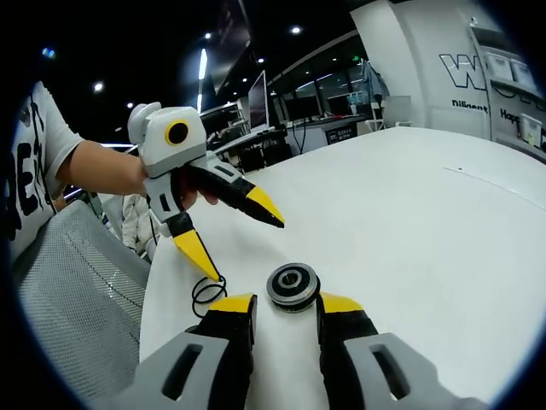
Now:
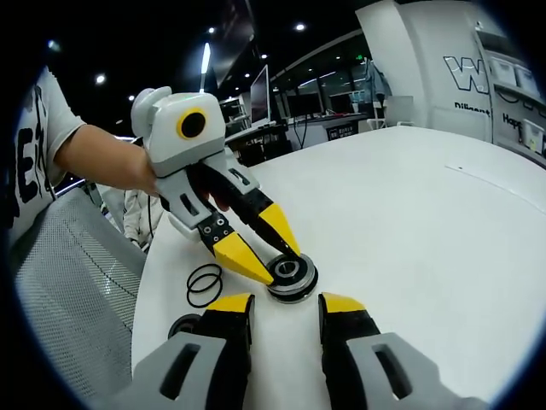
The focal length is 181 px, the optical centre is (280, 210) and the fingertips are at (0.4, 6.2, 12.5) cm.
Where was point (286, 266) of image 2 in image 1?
[289, 276]
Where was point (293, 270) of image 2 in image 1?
[296, 281]
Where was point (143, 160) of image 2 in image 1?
[138, 167]
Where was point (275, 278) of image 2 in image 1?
[278, 288]
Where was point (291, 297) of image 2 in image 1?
[294, 307]
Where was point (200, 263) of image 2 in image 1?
[204, 274]
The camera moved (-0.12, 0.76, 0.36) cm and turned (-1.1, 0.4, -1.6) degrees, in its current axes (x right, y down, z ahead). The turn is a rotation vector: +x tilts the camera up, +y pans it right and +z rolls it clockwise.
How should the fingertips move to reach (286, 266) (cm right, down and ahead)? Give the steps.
Match in image 1: (289, 276)
Lens distortion: small
Corrected for the turn = (289, 276) rotated by (1.1, -0.4, 1.6) degrees = (286, 272)
Parallax in y = 272 - 266 = 6 px, too small to triangulate
Depth by eye: about 13.9 cm
Right of the camera = (x - centre x) * depth / focal length = (286 - 280) * 13.9 / 181 = 0.5 cm
Down from the camera = (y - centre y) * depth / focal length = (266 - 210) * 13.9 / 181 = 4.3 cm
From the fingertips = (right, down, depth) - fingertips = (0.5, 4.3, 13.9) - (0.4, 6.2, 12.5) = (0.1, -1.9, 1.4) cm
Between the fingers? maybe
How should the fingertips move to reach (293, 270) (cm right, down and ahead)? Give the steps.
Match in image 1: (296, 281)
Lens distortion: small
Corrected for the turn = (296, 281) rotated by (1.1, -0.4, 1.6) degrees = (293, 277)
Parallax in y = 277 - 270 = 7 px, too small to triangulate
Depth by eye: about 13.2 cm
Right of the camera: about 1.0 cm
Down from the camera: about 4.6 cm
From the fingertips = (right, down, depth) - fingertips = (1.0, 4.6, 13.2) - (0.4, 6.2, 12.5) = (0.6, -1.6, 0.7) cm
Between the fingers? maybe
